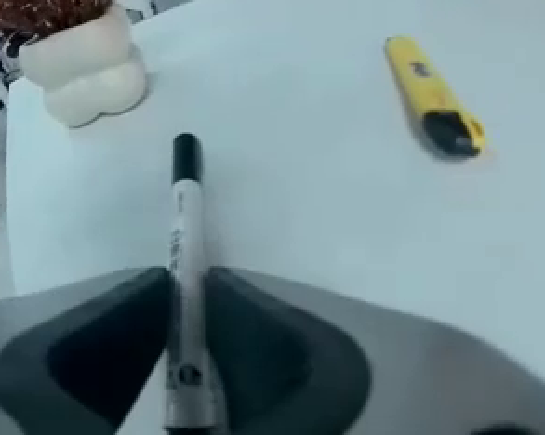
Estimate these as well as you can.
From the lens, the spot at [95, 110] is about 18.8 cm away.
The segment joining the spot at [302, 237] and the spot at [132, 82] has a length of 17.7 cm.
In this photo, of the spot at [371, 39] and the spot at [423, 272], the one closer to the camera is the spot at [423, 272].
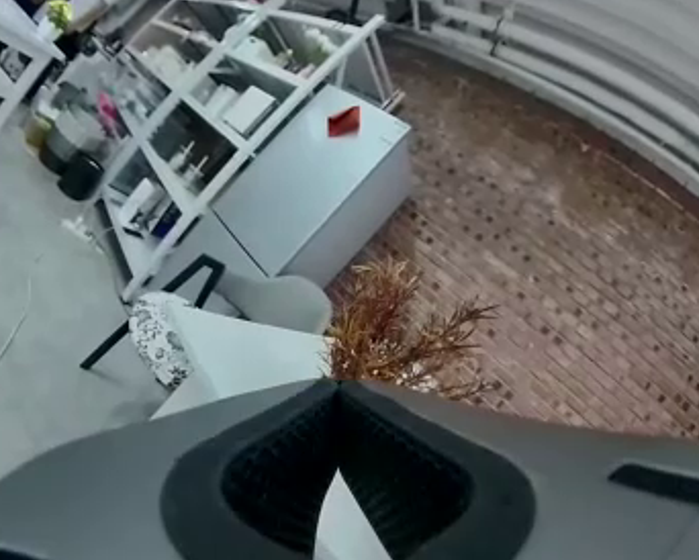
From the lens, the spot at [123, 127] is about 187.3 cm away.
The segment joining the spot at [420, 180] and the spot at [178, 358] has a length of 160.6 cm.
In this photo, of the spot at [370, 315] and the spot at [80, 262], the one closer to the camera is the spot at [370, 315].
